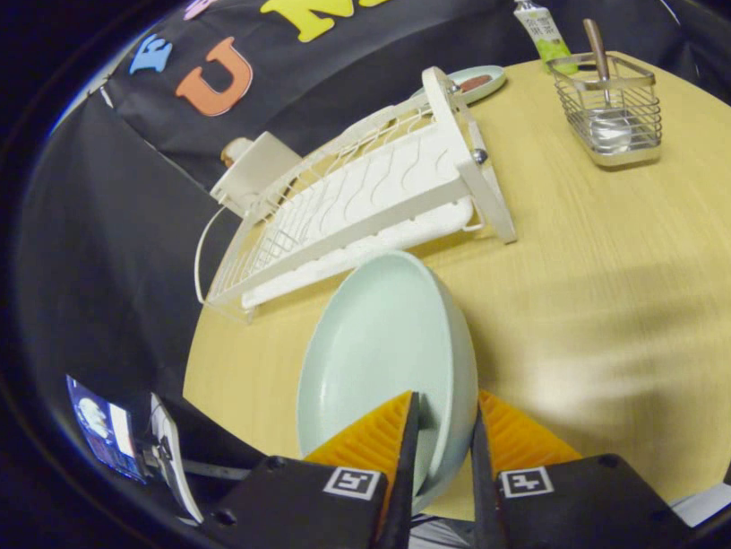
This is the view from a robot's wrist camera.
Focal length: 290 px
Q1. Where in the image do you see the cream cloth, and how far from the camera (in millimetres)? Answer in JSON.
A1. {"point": null, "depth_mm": null}

